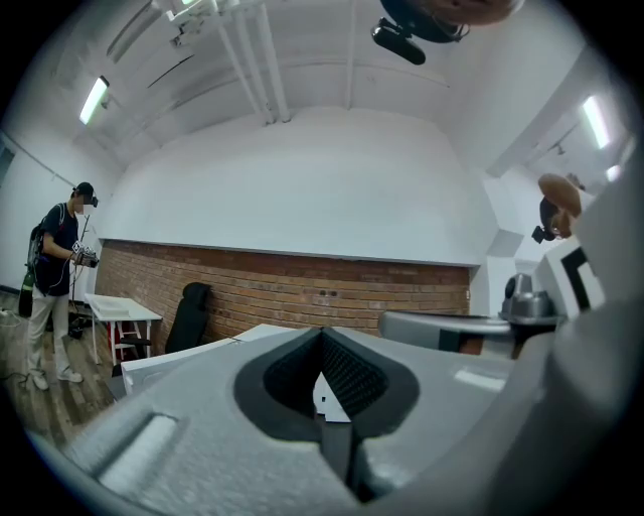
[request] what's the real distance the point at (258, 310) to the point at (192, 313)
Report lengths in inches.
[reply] Approximately 19.6in.
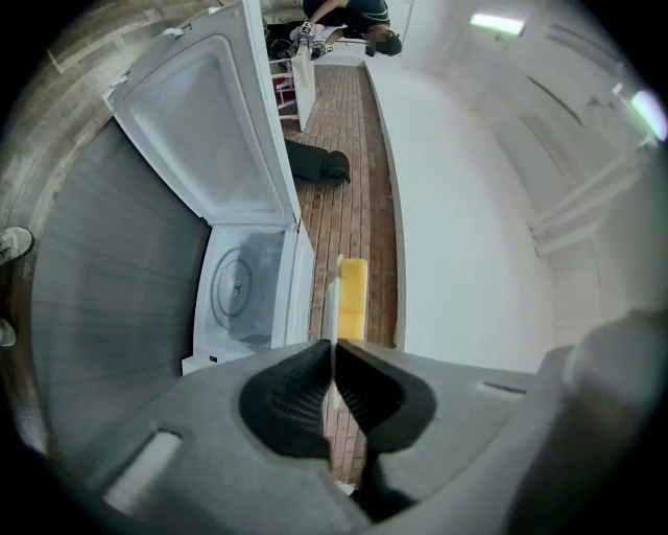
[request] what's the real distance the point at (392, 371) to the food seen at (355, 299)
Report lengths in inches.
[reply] Approximately 2.3in.
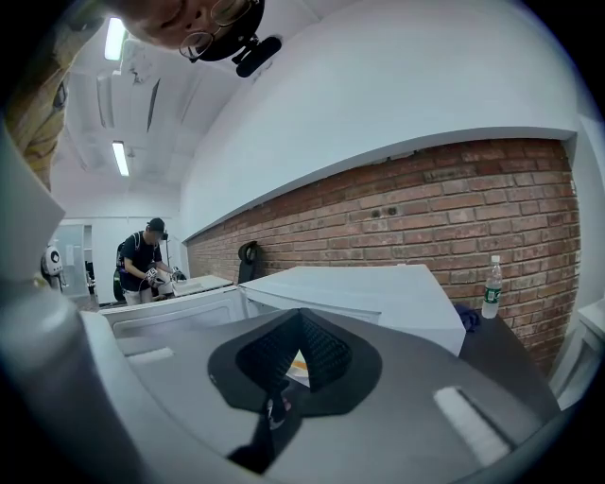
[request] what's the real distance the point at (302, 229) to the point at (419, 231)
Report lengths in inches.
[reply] Approximately 23.6in.
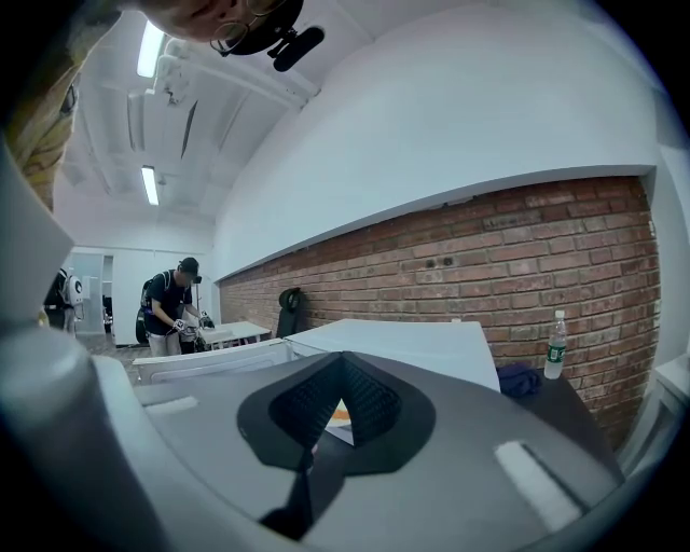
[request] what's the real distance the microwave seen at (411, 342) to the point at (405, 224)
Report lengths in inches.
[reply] Approximately 21.8in.
